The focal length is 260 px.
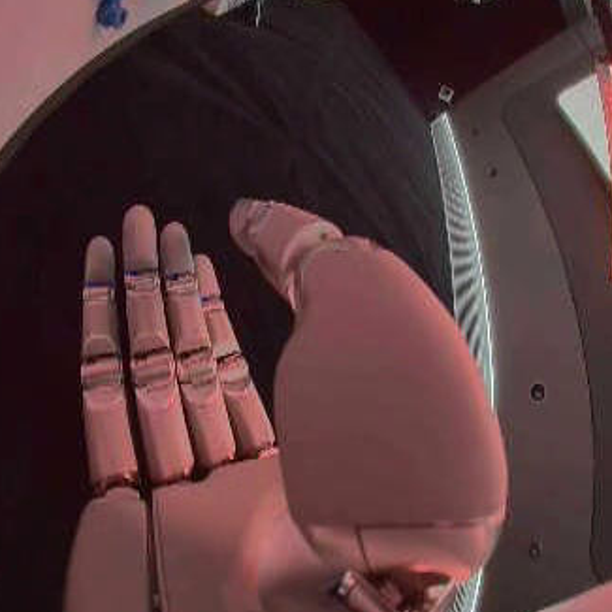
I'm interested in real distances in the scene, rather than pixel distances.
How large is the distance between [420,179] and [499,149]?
88.9cm

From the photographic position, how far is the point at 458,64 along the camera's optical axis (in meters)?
2.089

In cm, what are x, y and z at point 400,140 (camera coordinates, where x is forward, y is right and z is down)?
(176.9, 74.2, -101.7)

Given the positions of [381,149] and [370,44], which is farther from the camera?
[370,44]

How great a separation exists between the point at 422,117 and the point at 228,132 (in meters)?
2.769

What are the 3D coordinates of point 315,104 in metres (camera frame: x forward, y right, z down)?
(1.078, 0.058, -0.763)

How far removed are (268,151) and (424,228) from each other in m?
1.290

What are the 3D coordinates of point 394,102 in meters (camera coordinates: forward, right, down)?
(1.936, 0.805, -1.425)

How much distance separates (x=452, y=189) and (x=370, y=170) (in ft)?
4.722

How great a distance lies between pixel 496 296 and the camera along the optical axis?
156.8 centimetres

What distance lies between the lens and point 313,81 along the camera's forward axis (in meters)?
1.118

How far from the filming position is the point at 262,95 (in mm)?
855

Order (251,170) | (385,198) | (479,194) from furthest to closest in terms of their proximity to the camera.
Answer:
(479,194) → (385,198) → (251,170)

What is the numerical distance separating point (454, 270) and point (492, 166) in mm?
884

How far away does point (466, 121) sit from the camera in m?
2.247

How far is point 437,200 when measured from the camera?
2095 mm

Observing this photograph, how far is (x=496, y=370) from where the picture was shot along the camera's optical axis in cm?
141.6

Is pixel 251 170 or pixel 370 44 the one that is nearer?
pixel 251 170

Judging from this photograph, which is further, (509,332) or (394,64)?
(394,64)

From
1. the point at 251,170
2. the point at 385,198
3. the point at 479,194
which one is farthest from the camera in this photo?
the point at 479,194

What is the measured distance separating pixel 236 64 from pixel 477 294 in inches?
75.20

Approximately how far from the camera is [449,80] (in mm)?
2250

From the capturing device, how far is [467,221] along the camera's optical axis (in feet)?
6.425
